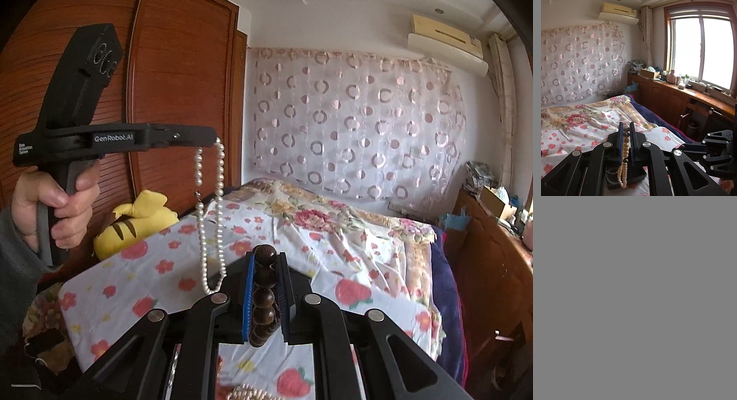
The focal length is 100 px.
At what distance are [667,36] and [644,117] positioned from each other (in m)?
1.64

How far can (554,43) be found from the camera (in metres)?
1.08

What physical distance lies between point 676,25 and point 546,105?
3.09m

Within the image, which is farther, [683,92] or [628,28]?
[628,28]

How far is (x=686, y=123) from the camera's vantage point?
46.29 inches

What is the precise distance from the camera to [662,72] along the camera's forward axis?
6.267 feet

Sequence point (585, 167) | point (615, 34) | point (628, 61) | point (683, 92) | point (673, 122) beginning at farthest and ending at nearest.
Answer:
point (628, 61)
point (615, 34)
point (673, 122)
point (683, 92)
point (585, 167)

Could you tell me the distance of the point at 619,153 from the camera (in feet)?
0.24

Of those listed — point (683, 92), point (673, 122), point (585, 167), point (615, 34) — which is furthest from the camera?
point (615, 34)

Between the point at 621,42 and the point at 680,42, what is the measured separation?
1.25 metres

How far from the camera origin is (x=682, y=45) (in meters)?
1.65

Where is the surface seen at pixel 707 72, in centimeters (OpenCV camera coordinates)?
(119.5, -42.7, 137.9)

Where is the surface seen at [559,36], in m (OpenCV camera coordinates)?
(-1.357, -1.132, 1.100)

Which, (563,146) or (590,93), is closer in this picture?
(563,146)

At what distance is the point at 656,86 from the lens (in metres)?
1.70

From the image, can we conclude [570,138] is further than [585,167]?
Yes

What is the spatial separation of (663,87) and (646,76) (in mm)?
464

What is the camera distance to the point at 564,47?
4.117 ft

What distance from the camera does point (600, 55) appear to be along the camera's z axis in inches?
68.87

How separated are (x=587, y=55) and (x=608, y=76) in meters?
0.64

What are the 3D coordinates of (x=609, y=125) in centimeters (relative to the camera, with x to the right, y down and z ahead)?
(-28.4, 26.1, 91.0)

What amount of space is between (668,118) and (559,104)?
6.785 feet

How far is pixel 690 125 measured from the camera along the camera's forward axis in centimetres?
145.8
